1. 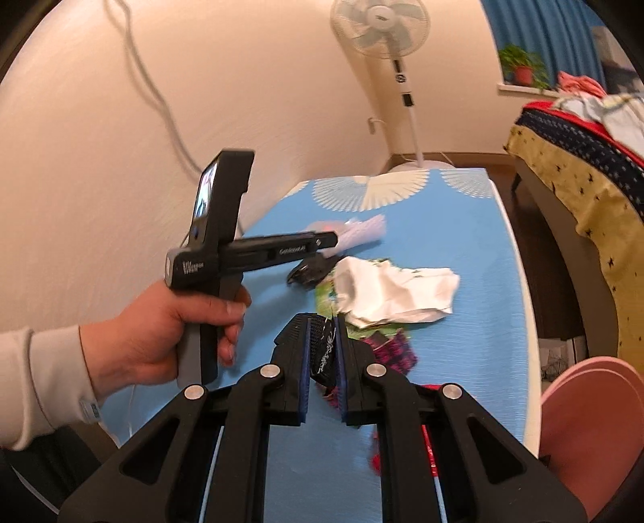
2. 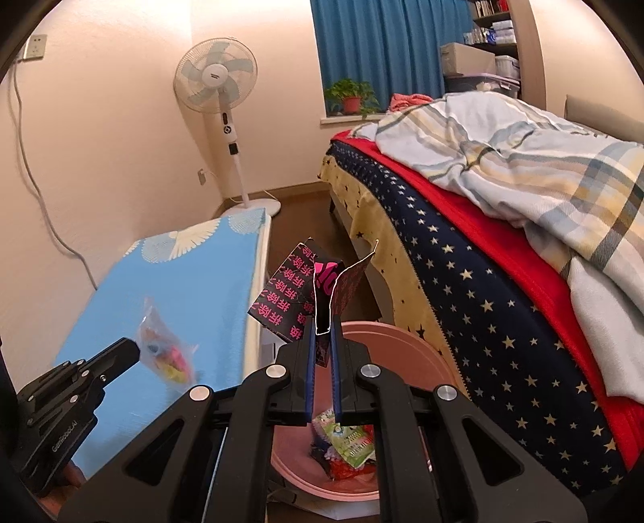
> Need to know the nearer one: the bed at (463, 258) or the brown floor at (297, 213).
the bed
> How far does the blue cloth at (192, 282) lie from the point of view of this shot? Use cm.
42.5 cm
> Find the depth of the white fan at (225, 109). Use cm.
106.5 cm
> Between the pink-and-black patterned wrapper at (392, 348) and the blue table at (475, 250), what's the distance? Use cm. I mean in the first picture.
18.2 cm
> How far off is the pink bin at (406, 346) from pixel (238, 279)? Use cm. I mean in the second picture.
29.0 cm
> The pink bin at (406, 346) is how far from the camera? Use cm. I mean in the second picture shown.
32.4 cm
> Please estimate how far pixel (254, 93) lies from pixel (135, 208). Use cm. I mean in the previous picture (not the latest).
36.7 cm
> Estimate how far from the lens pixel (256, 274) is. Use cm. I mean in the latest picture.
41.0 cm
